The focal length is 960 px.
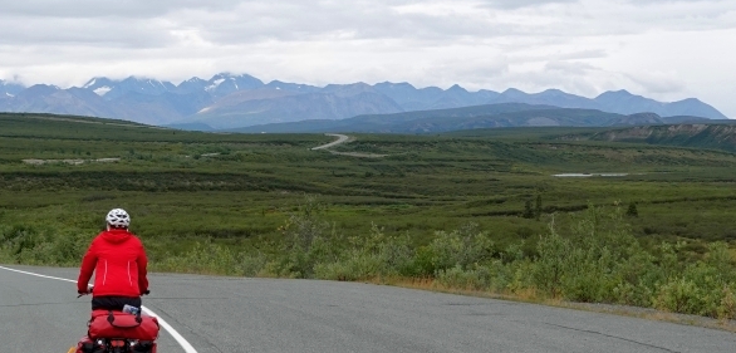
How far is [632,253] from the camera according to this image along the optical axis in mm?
24404

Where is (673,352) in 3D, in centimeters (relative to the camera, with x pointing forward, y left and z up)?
(1080, -340, -195)

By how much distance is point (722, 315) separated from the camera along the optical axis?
14832 mm

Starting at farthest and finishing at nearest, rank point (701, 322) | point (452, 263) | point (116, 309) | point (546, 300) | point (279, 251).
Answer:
point (279, 251) > point (452, 263) > point (546, 300) > point (701, 322) > point (116, 309)

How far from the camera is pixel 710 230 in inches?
2291

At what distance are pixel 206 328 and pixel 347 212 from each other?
66.2 metres

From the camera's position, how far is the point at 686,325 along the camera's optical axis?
1379cm

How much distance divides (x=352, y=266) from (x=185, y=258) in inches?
543

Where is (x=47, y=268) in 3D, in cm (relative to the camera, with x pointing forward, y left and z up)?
(3399, 1136, -324)

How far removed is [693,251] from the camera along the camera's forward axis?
4706cm

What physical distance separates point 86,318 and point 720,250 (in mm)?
13914

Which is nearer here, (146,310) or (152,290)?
(146,310)

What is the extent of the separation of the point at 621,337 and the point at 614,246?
14.8 metres

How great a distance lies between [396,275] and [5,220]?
159 feet

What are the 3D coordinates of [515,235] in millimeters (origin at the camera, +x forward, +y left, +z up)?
(54473, -8320, -3320)

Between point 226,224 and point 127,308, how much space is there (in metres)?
56.6

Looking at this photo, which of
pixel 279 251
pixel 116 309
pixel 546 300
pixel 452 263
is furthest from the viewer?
pixel 279 251

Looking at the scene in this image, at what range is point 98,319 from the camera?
7.92 m

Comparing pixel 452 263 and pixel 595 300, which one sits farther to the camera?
pixel 452 263

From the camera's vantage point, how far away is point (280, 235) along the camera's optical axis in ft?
186

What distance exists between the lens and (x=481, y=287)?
22.0 meters

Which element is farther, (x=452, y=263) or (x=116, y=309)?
(x=452, y=263)

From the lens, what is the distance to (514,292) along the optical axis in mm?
19878
